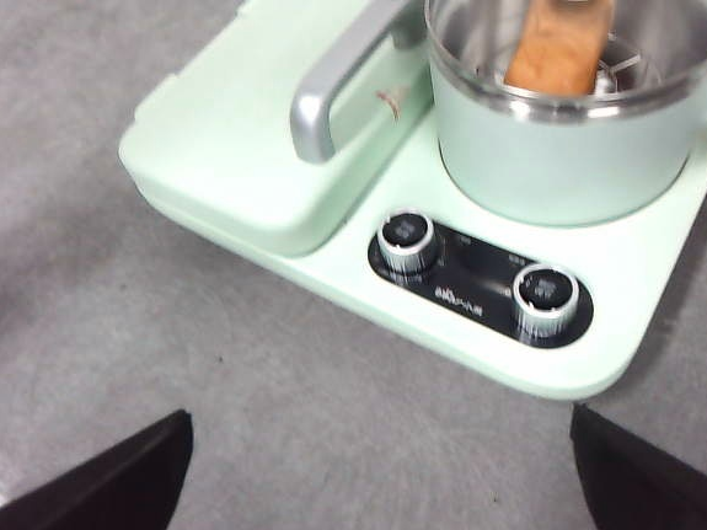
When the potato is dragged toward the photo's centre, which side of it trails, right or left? right
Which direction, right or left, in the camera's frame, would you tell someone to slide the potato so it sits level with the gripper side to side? left
